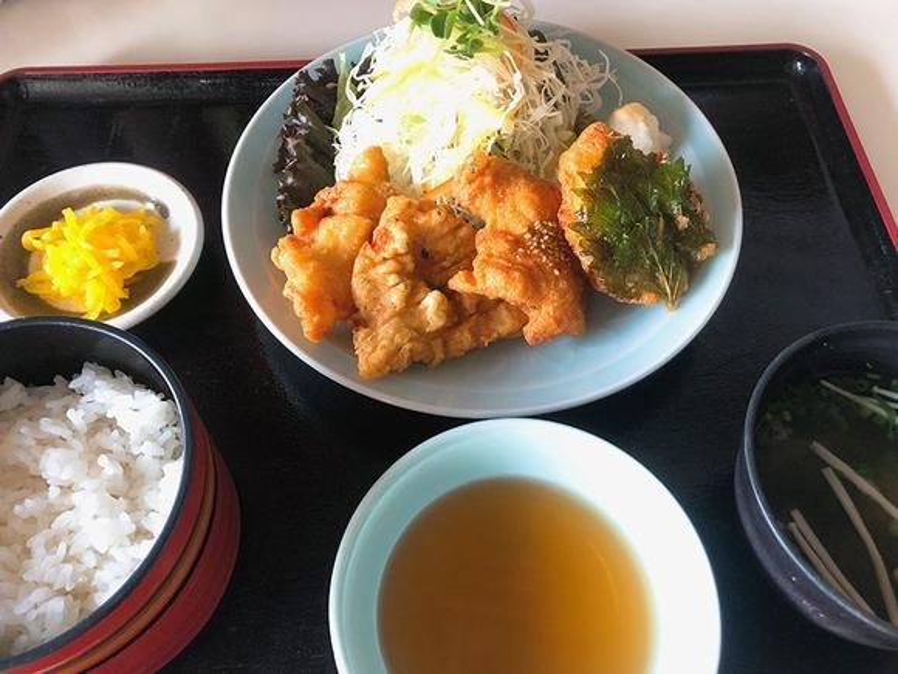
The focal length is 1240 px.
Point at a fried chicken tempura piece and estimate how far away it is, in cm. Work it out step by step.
Location: (332, 244)
Edges: (302, 330), (372, 147)
Span in pixels = √((372 − 302)² + (330 − 147)²) = 196 px
True span ≈ 8.8 cm
Depth = focal length × true span ÷ span in pixels = 1240 × 8.8 ÷ 196 = 55.7 cm
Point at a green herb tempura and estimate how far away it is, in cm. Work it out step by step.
Location: (643, 225)
Edges: (620, 137), (669, 307)
Span in pixels = √((669 − 620)² + (307 − 137)²) = 177 px
True span ≈ 8.0 cm
Depth = focal length × true span ÷ span in pixels = 1240 × 8.0 ÷ 177 = 56.0 cm
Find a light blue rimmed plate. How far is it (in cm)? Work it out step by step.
Location: (500, 363)
Edges: (240, 279), (733, 270)
Span in pixels = √((733 − 240)² + (279 − 270)²) = 493 px
True span ≈ 22.3 cm
Depth = focal length × true span ÷ span in pixels = 1240 × 22.3 ÷ 493 = 56.1 cm
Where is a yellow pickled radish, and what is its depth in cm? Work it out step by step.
Location: (92, 257)
Edges: (16, 284), (163, 223)
Span in pixels = √((163 − 16)² + (284 − 223)²) = 159 px
True span ≈ 7.6 cm
Depth = focal length × true span ÷ span in pixels = 1240 × 7.6 ÷ 159 = 59.3 cm
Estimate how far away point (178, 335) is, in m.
0.597
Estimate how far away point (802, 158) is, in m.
0.649
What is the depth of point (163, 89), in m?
0.687
